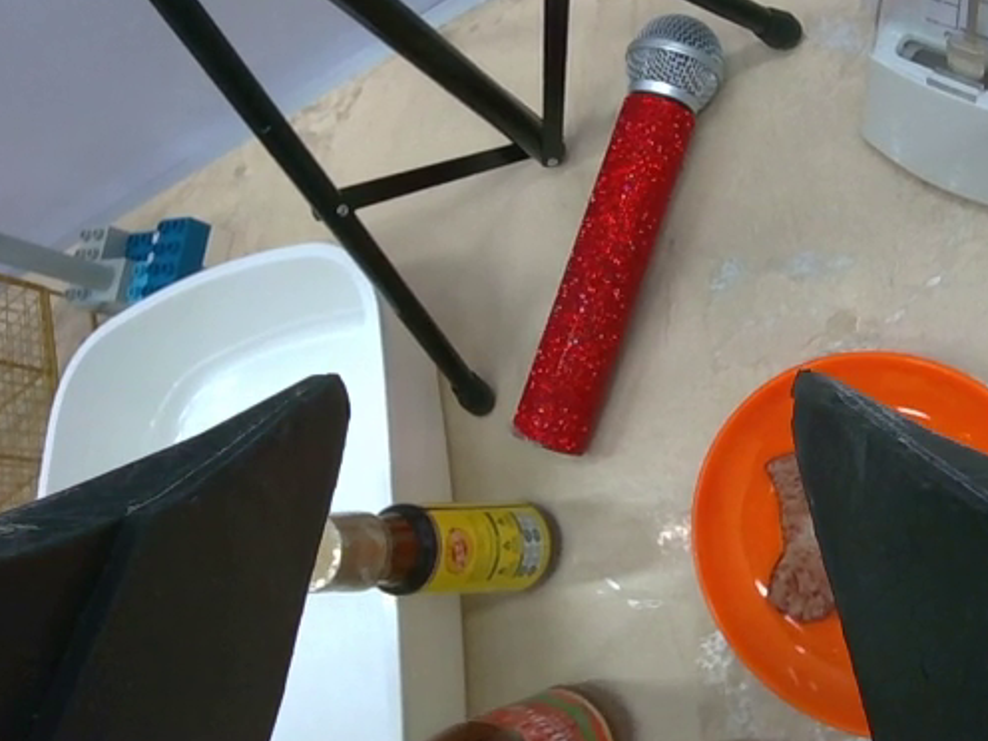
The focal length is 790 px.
If this photo were rotated 90 degrees clockwise, would the red glitter microphone be below or above the bottle at (439,548)? below
Counting the bottle at (439,548) and the red glitter microphone, how many lie further right in the image than the red glitter microphone: none or one? none
Calling sorted(objects, key=lambda o: o.y) on pixel coordinates with y pointing down, which is last, the bottle at (439,548) or the red glitter microphone? the bottle
